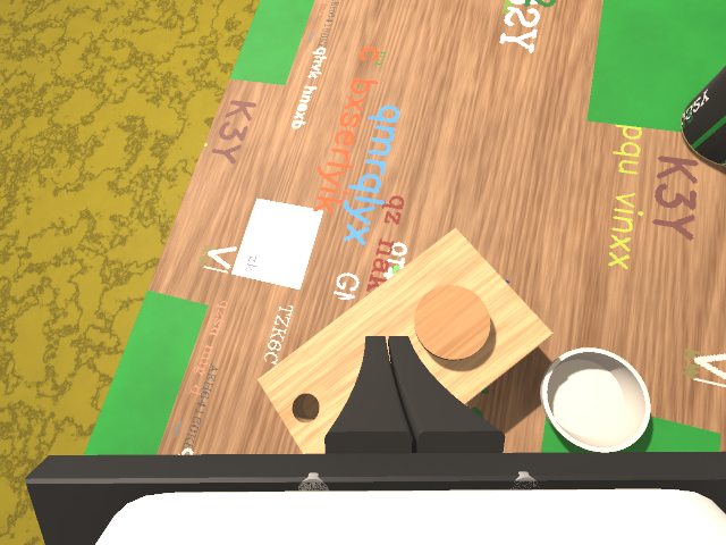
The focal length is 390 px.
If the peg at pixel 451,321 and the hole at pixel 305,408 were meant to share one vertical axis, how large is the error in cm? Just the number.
10.0
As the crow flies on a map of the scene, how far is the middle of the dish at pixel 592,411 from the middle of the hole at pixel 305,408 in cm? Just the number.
17.3
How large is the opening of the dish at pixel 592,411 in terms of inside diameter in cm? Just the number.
5.5
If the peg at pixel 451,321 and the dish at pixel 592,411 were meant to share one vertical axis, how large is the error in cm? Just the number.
9.6
